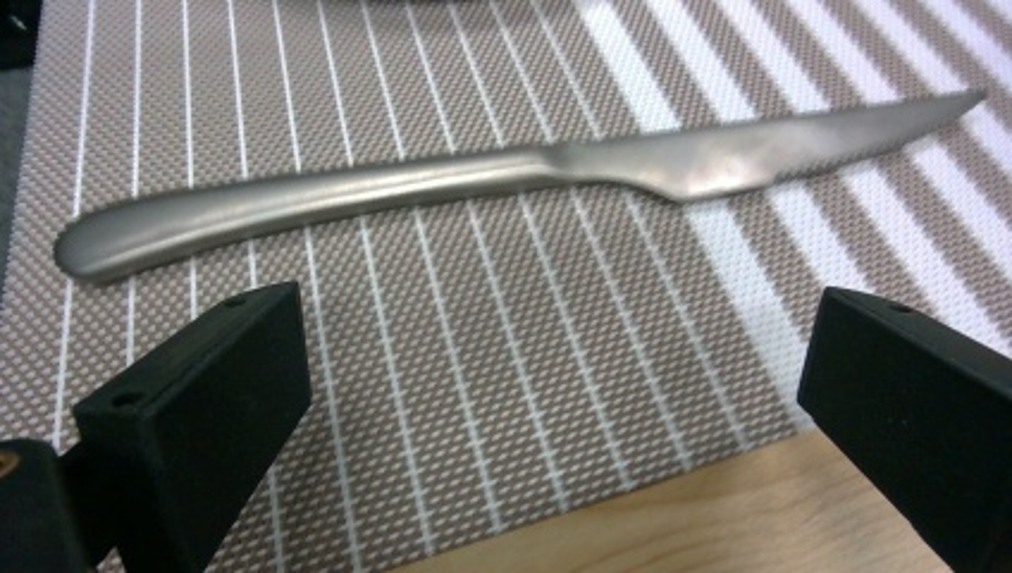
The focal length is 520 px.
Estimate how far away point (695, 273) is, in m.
0.119
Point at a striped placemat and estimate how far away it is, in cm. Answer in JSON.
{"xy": [478, 359], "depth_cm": 10.8}
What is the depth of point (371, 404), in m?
0.103
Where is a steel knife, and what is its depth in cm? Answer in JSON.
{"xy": [514, 180], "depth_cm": 12.3}
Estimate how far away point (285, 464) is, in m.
0.097
